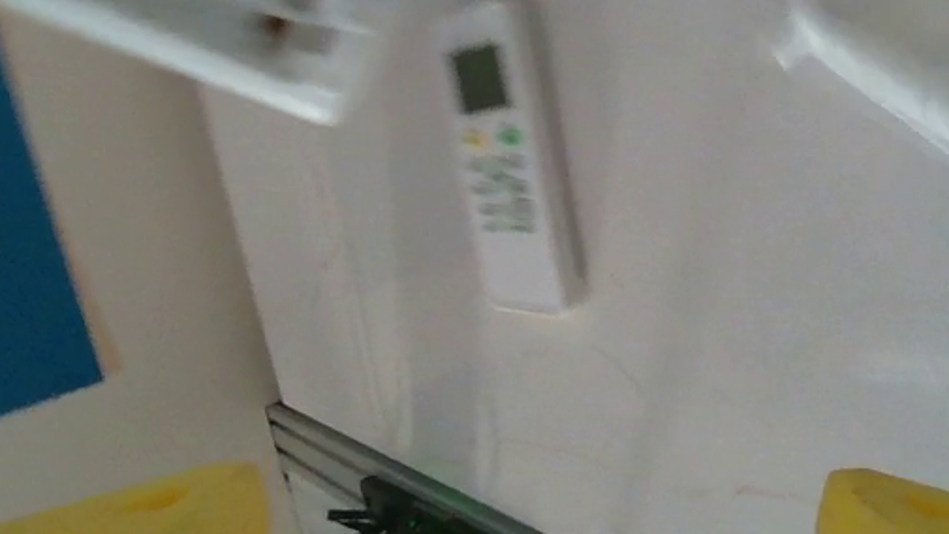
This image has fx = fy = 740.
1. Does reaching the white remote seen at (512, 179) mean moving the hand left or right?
Left
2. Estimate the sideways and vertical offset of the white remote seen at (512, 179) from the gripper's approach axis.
Left 12 mm, down 44 mm
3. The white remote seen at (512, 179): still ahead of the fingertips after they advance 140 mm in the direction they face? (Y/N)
Y
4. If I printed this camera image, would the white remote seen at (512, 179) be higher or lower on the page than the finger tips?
Higher
